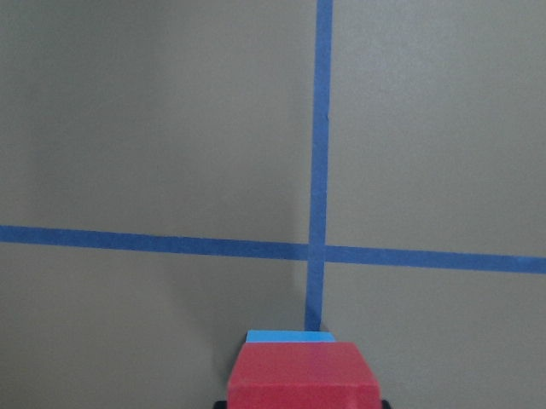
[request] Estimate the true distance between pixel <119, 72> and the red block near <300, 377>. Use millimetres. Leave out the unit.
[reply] 202
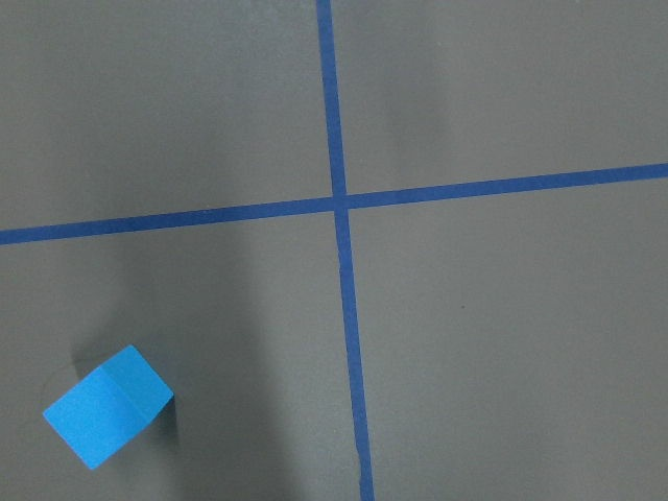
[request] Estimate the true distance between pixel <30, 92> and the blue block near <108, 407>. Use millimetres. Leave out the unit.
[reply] 222
